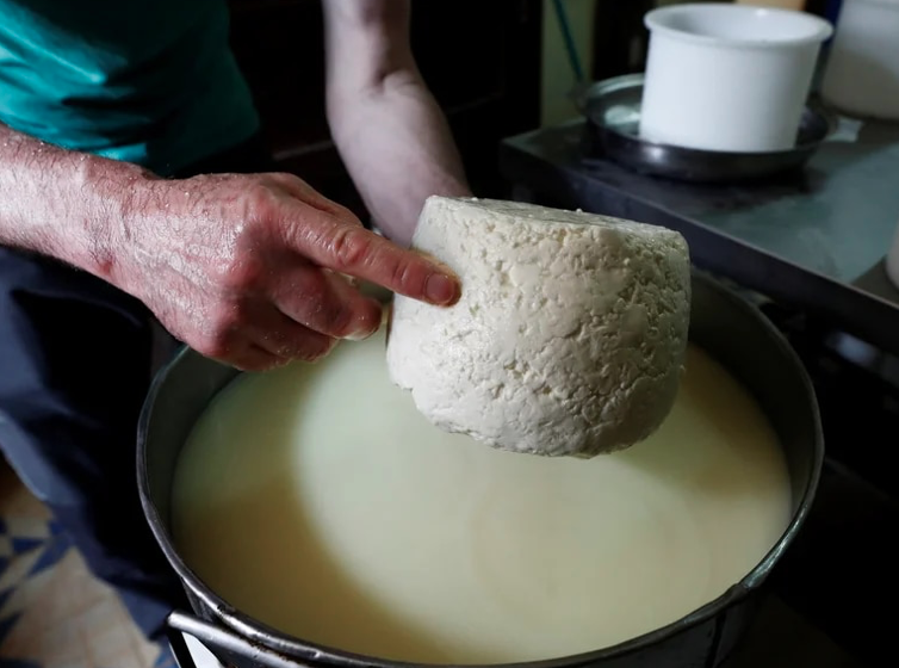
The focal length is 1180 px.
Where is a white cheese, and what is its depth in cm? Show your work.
Pixel: (545, 328)
Edges: (392, 321), (686, 333)
Size in pixels = √((686 - 392)² + (333 - 321)²) = 294 px
True size ≈ 17.6 cm
Distance from the camera = focal length × true size / size in pixels = 1180 × 17.6 / 294 = 70.6 cm
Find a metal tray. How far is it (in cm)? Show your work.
Pixel: (675, 160)
Edges: (587, 124), (808, 158)
Size in pixels = √((808 - 587)² + (158 - 124)²) = 224 px
True size ≈ 21.6 cm
Distance from the camera = focal length × true size / size in pixels = 1180 × 21.6 / 224 = 113.8 cm
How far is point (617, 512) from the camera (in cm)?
80.4
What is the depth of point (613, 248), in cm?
69.6
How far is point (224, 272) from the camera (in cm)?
71.0
